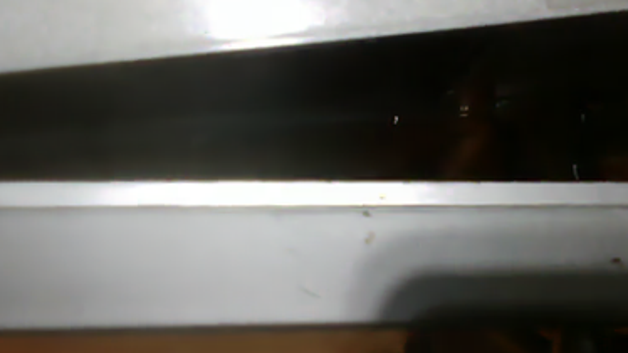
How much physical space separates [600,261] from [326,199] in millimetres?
54

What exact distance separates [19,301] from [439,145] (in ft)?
0.957

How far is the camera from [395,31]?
14.3 centimetres

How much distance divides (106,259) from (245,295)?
0.027m

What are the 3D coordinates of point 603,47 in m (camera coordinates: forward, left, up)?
(0.176, -0.069, 0.031)

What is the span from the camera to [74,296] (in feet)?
0.486

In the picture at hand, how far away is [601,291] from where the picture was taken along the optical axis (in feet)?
0.465

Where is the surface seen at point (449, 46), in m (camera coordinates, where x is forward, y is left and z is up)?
(0.155, -0.028, 0.027)

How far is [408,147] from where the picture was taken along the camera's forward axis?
0.411m

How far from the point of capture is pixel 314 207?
0.146 metres

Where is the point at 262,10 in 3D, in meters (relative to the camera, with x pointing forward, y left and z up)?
(0.144, 0.010, 0.031)

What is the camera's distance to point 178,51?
0.477ft

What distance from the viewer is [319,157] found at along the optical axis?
1.355 feet

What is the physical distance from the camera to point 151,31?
0.477 ft

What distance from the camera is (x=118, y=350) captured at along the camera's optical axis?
41.7 cm

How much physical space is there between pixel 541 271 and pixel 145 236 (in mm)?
76

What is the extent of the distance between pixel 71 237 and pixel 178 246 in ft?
0.065
